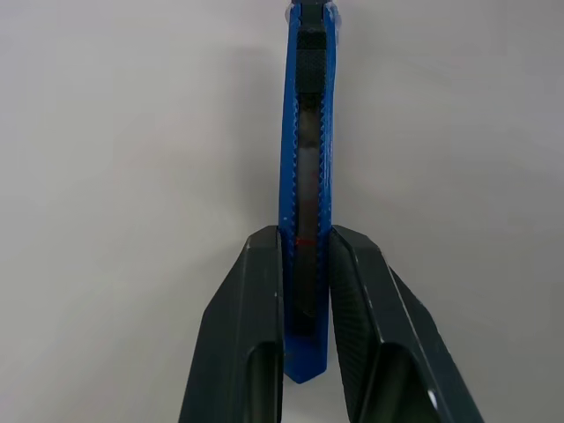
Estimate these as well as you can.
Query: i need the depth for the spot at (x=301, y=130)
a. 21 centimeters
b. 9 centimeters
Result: b
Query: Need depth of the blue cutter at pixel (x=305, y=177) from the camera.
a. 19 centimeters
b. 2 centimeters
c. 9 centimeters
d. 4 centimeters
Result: c
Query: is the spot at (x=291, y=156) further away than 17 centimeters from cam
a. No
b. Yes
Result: a
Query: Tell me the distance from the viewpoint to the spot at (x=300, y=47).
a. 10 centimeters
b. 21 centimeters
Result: a
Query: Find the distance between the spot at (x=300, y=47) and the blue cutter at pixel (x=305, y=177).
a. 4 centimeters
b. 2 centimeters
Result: a
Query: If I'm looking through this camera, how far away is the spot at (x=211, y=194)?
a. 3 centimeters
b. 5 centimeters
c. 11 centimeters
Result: c
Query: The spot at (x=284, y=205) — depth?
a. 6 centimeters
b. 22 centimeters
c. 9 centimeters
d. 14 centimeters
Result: c
